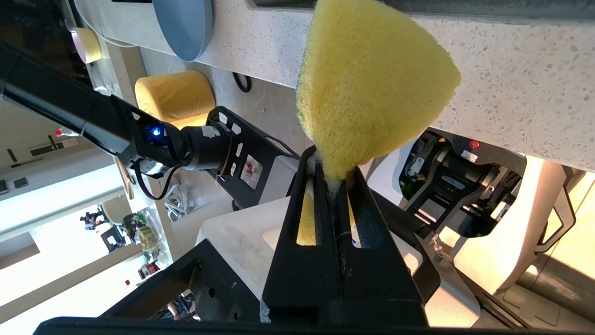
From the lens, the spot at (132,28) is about 30.9 inches away.
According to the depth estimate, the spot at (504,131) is 10.0 inches from the camera.
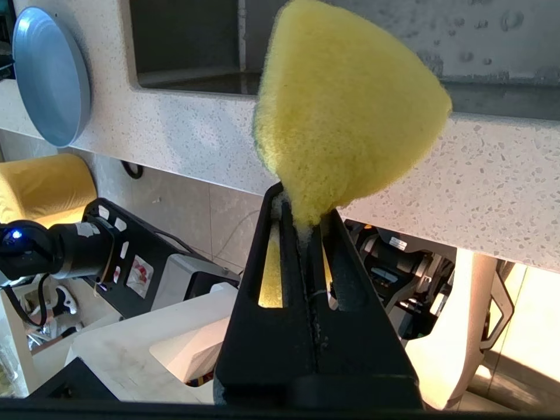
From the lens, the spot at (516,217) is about 10.7 inches away.
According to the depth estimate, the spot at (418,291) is 42.8 inches from the camera.
